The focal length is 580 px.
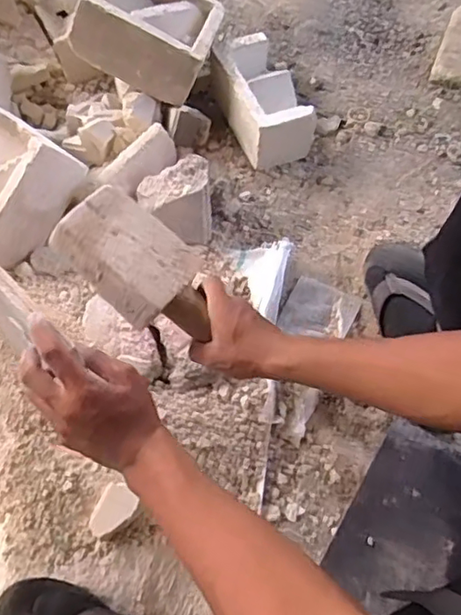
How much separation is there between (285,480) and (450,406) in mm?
326

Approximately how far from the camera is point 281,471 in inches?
29.16

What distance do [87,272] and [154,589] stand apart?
1.177 ft

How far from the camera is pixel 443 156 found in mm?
951

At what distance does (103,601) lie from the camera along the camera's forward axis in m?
0.631

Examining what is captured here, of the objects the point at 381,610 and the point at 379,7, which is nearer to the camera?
the point at 381,610

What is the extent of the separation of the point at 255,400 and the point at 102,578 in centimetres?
26.9

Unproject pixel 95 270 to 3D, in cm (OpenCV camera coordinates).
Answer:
(-13.9, -3.8, 60.0)

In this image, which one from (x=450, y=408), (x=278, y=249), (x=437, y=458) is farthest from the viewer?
(x=278, y=249)

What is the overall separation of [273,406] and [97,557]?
27.3 centimetres

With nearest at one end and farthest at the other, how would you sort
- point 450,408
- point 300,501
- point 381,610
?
point 450,408, point 381,610, point 300,501

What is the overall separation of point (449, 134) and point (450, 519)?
0.651 metres

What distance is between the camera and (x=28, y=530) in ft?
2.118

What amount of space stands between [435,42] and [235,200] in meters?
0.499

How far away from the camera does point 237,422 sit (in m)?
0.737

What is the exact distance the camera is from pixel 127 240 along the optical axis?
623 millimetres

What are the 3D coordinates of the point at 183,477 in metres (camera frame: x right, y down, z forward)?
(-0.036, 0.133, 0.457)

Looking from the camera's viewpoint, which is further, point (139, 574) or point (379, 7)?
point (379, 7)

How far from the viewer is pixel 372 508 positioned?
23.35 inches

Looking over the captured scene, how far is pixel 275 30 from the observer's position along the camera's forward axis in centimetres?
106.9

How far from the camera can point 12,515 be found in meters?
0.652

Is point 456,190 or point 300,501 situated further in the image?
point 456,190

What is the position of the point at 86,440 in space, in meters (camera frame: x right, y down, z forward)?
(-0.120, 0.111, 0.488)
